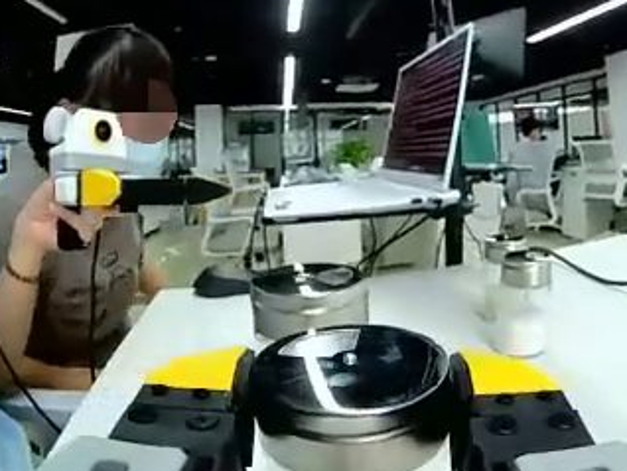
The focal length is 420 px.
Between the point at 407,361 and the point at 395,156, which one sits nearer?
the point at 407,361

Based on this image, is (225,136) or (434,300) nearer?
(434,300)

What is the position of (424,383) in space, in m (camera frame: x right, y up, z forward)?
(0.026, -0.037, 0.094)

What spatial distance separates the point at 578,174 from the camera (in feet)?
10.58

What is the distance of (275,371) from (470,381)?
0.159ft

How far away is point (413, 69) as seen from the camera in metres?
0.75

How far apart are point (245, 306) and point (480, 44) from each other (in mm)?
1692

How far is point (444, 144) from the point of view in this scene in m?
0.55

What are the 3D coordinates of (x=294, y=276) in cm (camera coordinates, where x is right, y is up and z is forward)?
(-0.9, -2.0, 19.6)

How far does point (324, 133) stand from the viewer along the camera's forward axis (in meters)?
5.06

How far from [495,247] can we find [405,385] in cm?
33.5

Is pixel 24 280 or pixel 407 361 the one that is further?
pixel 24 280

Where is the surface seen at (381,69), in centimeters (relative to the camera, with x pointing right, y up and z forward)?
(84.0, 206.9, 485.9)

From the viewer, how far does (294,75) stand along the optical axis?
497.9 cm

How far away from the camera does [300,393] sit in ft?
0.31

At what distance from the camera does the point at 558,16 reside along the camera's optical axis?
3.52 metres

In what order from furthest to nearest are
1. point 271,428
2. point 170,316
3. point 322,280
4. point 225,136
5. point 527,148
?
point 225,136
point 527,148
point 170,316
point 322,280
point 271,428

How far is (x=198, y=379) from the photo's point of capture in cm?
9.2

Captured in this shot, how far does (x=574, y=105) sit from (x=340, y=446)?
234.39 inches

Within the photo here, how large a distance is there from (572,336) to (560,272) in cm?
23.3

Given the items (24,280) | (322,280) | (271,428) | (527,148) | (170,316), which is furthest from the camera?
(527,148)

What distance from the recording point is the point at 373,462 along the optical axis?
0.09 meters

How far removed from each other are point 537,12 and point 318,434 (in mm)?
5115
